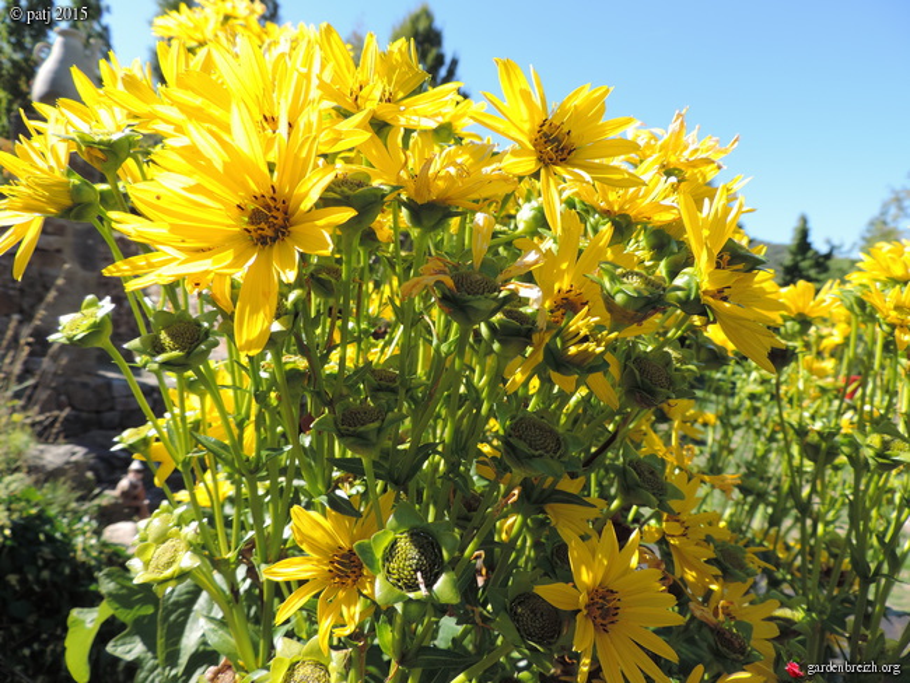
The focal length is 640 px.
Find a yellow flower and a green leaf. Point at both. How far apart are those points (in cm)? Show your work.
Yellow flower: at (234, 214), depth ≈ 22.5 cm
Green leaf: at (182, 624), depth ≈ 34.0 cm
Offset across the image ≈ 20.5 cm
Depth offset = 34.0 − 22.5 = 11.5 cm
Straight-line distance = √(offset across the image² + depth offset²) = √(20.5² + 11.5²) = 23.5 cm
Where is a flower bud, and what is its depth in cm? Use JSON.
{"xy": [174, 342], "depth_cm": 24.6}
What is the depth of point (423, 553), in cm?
22.6
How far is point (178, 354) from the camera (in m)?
0.24
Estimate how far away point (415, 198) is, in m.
0.25
